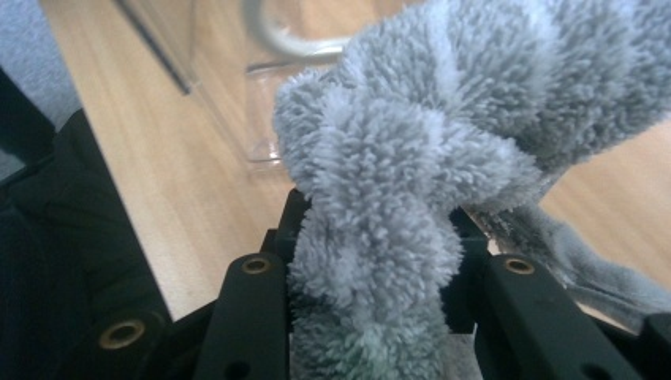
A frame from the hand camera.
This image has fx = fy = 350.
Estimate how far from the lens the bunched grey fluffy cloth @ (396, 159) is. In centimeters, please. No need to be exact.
7
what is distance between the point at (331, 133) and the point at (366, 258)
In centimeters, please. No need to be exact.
3
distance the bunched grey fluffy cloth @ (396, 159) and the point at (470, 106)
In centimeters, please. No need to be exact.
2
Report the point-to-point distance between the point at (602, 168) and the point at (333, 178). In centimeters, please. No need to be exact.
20
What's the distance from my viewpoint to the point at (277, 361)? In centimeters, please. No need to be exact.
5
